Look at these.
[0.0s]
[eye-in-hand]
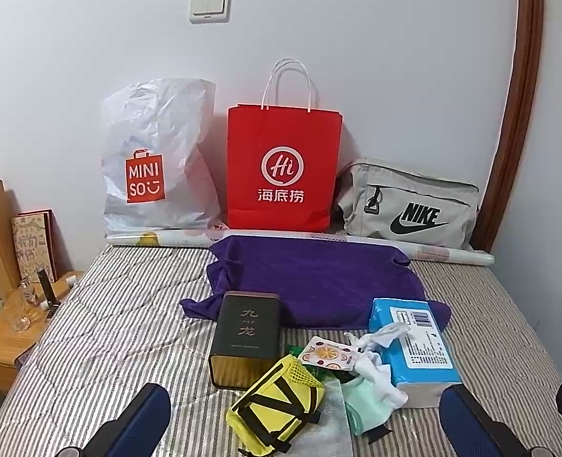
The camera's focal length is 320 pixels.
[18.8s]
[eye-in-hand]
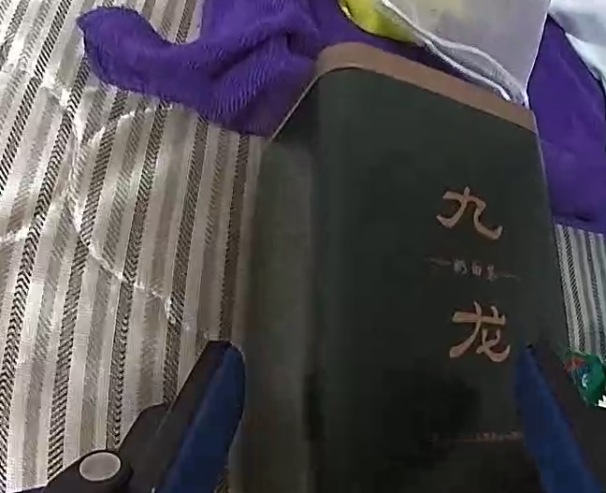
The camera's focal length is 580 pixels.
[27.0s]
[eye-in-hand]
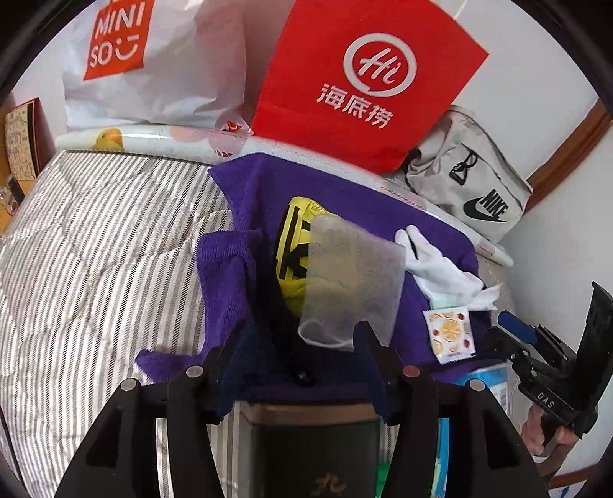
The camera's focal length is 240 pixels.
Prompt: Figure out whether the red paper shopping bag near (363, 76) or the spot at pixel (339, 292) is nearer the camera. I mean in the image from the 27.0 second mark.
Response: the spot at pixel (339, 292)

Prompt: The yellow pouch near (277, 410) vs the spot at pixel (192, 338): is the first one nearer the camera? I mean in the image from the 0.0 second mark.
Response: yes

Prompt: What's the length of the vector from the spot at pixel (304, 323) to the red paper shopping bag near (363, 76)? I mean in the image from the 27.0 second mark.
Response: 26.5cm

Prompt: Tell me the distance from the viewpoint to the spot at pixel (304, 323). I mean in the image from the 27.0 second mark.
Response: 15.5cm

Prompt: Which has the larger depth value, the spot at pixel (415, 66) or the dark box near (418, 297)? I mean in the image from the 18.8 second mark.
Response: the spot at pixel (415, 66)

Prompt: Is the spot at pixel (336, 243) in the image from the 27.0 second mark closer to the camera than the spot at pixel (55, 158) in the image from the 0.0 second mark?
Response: yes

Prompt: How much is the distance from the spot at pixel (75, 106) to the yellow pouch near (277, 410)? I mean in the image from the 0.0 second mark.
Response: 83.3cm

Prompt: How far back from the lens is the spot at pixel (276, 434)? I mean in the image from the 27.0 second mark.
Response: 9.2cm

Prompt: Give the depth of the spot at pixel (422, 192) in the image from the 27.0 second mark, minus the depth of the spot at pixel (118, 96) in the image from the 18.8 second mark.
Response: 14.9cm

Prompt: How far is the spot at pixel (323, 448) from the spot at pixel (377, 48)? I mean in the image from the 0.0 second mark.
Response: 78.5cm

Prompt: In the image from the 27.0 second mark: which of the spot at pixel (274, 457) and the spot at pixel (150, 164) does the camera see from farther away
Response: the spot at pixel (150, 164)

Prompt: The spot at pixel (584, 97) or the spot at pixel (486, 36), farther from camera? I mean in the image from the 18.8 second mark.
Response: the spot at pixel (584, 97)

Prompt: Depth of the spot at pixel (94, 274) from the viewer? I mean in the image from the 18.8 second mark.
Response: 16.6cm

